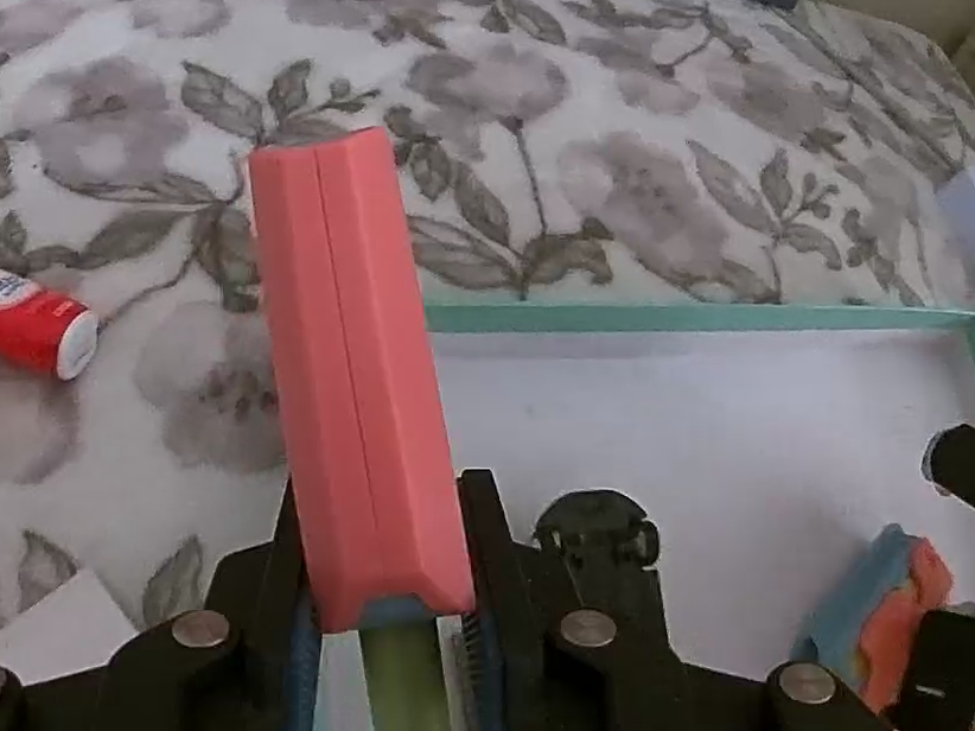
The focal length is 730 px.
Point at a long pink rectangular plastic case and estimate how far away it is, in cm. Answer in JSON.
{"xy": [357, 381], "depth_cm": 9.4}
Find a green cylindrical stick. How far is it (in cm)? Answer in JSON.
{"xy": [413, 719], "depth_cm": 9.0}
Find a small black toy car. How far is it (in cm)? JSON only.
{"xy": [597, 523], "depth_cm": 18.5}
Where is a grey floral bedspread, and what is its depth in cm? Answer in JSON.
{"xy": [102, 82], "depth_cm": 26.9}
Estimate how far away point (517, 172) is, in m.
0.28
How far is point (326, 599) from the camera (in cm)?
8.9
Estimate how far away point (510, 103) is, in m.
0.29
